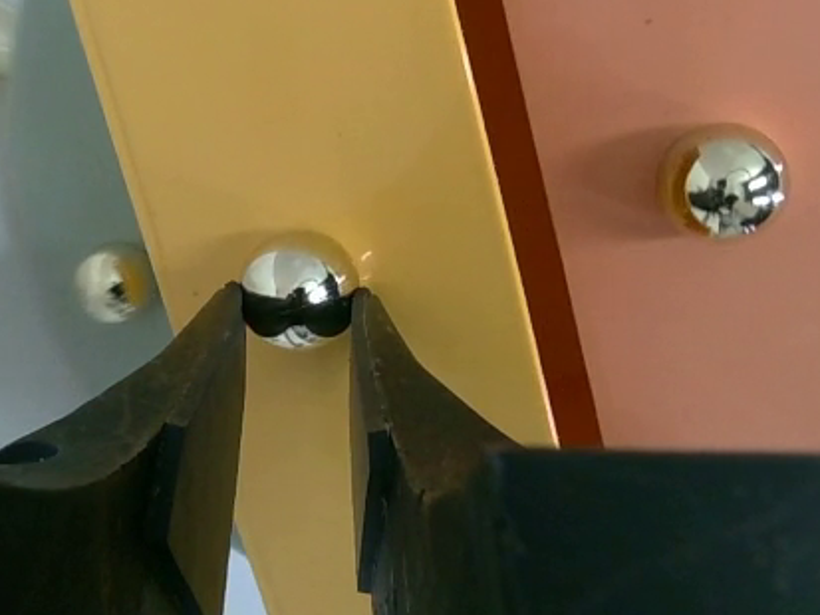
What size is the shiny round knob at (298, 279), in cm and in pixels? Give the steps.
Physical size: about 2.1 cm
Edges: (298, 235), (298, 348)
Size in pixels = 348 - 235 = 113 px
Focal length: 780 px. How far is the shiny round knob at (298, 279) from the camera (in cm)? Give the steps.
Depth = focal length * physical size / size in pixels = 780 * 2.1 / 113 = 14.5 cm
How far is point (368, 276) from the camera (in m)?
0.149
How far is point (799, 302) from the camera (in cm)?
14.8
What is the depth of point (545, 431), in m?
0.151
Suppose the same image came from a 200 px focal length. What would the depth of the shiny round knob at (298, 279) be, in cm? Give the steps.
Depth = focal length * physical size / size in pixels = 200 * 2.1 / 113 = 3.7 cm
